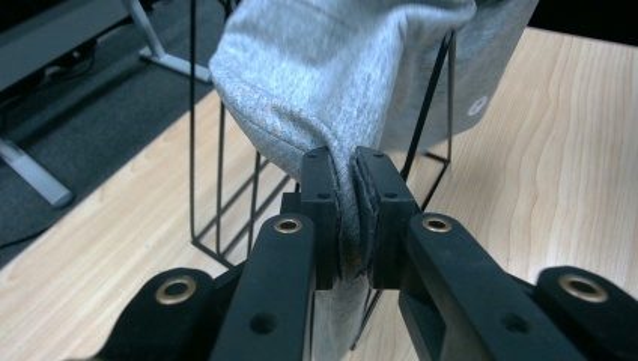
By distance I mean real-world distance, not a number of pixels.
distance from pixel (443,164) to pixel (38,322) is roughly 37 centimetres
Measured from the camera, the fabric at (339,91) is 14 centimetres away.
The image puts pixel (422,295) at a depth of 7 centimetres.
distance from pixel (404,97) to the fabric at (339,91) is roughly 5 centimetres
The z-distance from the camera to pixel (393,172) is 10 centimetres.
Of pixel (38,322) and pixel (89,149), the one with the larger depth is pixel (89,149).
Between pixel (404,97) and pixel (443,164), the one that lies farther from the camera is pixel (443,164).
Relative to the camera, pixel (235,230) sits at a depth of 29 centimetres.
